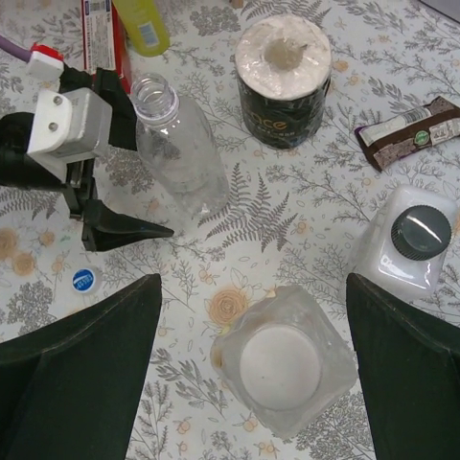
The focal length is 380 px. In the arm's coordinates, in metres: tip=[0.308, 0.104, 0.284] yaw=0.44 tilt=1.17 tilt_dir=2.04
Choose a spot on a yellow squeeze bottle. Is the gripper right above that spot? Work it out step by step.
Yellow squeeze bottle: pixel (142, 19)
Where the gripper would land: (263, 305)
Offset right in the picture ≈ -0.154 m
Offset up in the picture ≈ 0.354 m
Picture right, in the arm's axes = (cos(yaw), sin(yaw)) = (cos(0.44), sin(0.44)) = (0.905, 0.426)
Picture up, in the arm's axes = (-sin(yaw), cos(yaw)) = (-0.426, 0.905)
Move = offset right × picture right + offset up × picture up = -0.154 × (0.905, 0.426) + 0.354 × (-0.426, 0.905) = (-0.290, 0.255) m
Target = tip + move = (0.308, 0.104) + (-0.290, 0.255) = (0.018, 0.359) m
Distance to move = √((-0.290)² + 0.255²) = 0.386 m
Lined up (within 0.02 m)? 0.386 ≥ 0.02, so no
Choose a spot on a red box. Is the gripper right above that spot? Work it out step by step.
Red box: pixel (105, 52)
Where the gripper would land: (263, 305)
Offset right in the picture ≈ -0.205 m
Offset up in the picture ≈ 0.327 m
Picture right, in the arm's axes = (cos(yaw), sin(yaw)) = (cos(0.44), sin(0.44)) = (0.905, 0.426)
Picture up, in the arm's axes = (-sin(yaw), cos(yaw)) = (-0.426, 0.905)
Move = offset right × picture right + offset up × picture up = -0.205 × (0.905, 0.426) + 0.327 × (-0.426, 0.905) = (-0.325, 0.209) m
Target = tip + move = (0.308, 0.104) + (-0.325, 0.209) = (-0.017, 0.313) m
Distance to move = √((-0.325)² + 0.209²) = 0.386 m
Lined up (within 0.02 m)? 0.386 ≥ 0.02, so no
